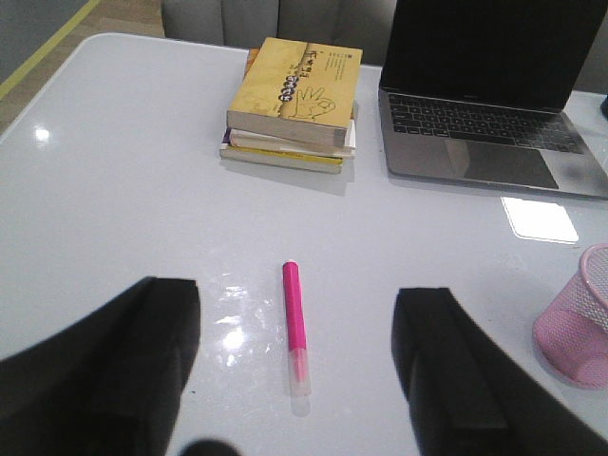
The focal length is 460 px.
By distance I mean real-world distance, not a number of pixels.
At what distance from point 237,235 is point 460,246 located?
0.809 feet

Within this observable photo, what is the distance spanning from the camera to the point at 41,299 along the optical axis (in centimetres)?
41.5

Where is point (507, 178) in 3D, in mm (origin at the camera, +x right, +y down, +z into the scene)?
(263, -37, 609)

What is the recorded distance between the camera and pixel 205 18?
0.954 m

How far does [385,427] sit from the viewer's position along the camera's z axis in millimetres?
370

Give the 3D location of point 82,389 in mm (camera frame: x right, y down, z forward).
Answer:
(-35, 29, 75)

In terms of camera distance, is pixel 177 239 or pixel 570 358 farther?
pixel 177 239

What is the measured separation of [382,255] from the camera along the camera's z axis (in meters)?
0.500

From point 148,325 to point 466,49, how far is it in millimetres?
716

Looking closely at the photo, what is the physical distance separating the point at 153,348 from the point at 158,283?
2.4 cm

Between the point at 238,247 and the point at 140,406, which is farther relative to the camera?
the point at 238,247

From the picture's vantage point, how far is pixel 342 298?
45.3cm

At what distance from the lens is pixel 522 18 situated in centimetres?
67.6

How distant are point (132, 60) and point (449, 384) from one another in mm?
757

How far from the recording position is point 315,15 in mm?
1013

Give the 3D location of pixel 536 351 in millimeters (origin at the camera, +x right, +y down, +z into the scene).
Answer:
(215, 134, 436)

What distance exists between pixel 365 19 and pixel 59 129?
636mm

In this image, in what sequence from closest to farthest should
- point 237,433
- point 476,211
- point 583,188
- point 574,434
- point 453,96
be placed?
point 574,434
point 237,433
point 476,211
point 583,188
point 453,96

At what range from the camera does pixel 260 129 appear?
0.563m

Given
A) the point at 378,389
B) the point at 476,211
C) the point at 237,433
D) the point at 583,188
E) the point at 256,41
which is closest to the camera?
the point at 237,433

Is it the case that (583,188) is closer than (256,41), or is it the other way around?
(583,188)

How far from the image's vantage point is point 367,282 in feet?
1.544

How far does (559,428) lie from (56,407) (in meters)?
0.072
